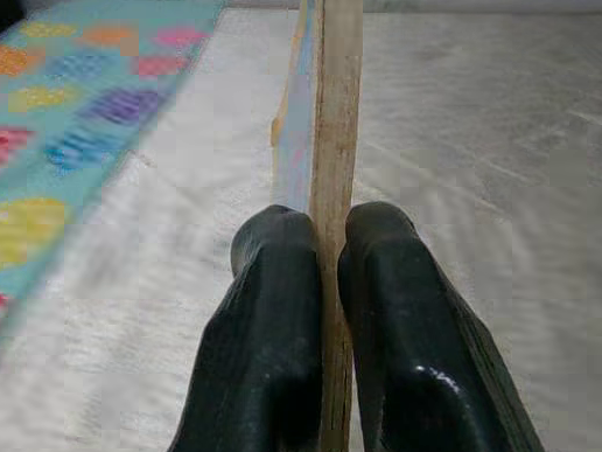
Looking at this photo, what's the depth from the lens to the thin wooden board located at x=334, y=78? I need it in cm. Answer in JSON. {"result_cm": 8.9}
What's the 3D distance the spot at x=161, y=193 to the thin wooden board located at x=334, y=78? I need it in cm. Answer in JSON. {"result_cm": 60.2}
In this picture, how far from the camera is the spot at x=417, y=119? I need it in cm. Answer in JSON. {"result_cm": 81.0}
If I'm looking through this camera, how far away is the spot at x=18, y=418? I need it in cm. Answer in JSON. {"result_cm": 41.7}
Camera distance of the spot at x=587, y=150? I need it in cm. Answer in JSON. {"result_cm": 74.5}
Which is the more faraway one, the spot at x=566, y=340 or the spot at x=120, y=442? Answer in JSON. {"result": "spot at x=566, y=340"}
